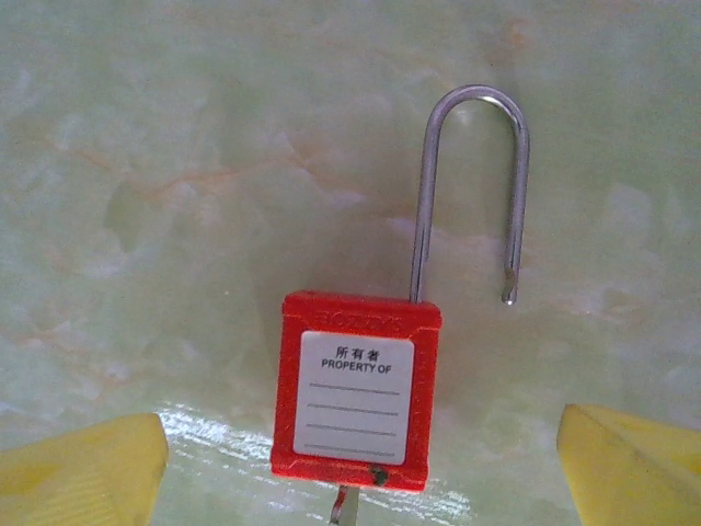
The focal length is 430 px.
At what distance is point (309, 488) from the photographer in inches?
4.94

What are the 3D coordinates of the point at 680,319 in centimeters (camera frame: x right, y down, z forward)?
(9.1, 1.5, 11.7)

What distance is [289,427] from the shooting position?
104mm

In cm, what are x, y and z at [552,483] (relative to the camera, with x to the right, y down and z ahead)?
(5.7, 6.3, 12.1)

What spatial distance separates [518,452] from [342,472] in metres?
0.05

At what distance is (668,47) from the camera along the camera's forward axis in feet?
0.38

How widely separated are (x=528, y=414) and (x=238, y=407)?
8.4cm

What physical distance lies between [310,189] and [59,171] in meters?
0.08

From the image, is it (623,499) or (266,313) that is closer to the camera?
(623,499)

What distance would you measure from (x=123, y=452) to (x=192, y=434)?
5.9 centimetres

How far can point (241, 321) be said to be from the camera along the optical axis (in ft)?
0.41

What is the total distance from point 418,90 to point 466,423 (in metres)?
0.10

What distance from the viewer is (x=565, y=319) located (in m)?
0.12

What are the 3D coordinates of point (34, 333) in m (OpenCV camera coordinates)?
(-0.098, 0.021, 0.130)

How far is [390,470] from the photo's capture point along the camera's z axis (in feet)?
0.34

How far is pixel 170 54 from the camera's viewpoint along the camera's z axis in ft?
0.41

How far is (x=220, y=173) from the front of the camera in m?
0.12

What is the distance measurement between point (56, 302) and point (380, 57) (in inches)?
4.76

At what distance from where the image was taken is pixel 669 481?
66 mm

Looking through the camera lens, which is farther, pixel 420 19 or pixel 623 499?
pixel 420 19
